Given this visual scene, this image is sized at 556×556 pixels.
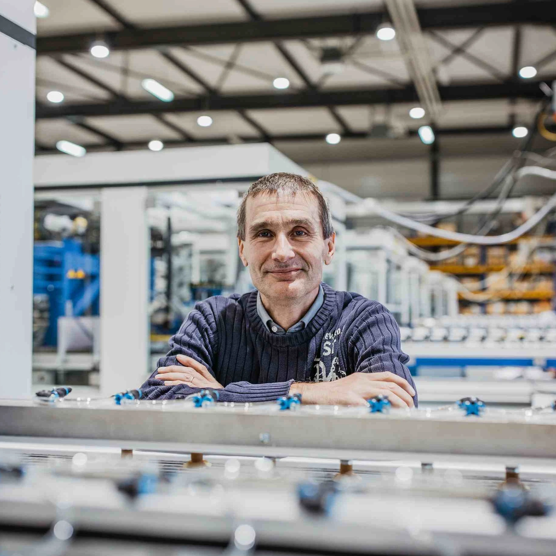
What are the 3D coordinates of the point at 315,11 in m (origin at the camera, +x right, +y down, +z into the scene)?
(0.40, -2.83, 6.77)

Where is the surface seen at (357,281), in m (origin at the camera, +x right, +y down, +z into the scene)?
(0.70, 0.03, 5.65)

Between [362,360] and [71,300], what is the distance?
4.30 metres

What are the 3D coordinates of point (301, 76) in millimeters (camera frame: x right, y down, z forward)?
(325, -2763, 8759)

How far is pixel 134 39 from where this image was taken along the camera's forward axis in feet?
22.7

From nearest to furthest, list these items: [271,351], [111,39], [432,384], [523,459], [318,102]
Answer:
[523,459]
[271,351]
[432,384]
[111,39]
[318,102]

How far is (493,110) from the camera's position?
10.2 m

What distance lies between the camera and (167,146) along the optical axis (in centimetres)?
1189

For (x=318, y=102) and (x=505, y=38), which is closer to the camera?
(x=505, y=38)

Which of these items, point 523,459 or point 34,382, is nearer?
point 523,459

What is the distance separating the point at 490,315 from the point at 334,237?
312 inches

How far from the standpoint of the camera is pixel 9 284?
1.45 meters

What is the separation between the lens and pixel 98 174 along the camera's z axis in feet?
13.0

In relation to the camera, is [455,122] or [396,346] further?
[455,122]

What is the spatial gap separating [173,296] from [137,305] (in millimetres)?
846

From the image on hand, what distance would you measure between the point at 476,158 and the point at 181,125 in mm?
5479

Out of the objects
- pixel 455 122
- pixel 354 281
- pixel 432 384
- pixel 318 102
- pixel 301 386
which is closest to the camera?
pixel 301 386

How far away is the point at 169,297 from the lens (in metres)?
4.61

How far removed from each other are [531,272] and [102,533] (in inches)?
472

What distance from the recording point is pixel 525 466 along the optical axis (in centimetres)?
82

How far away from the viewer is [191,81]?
8.90 m

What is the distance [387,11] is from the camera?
253 inches

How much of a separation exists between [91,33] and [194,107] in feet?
7.81
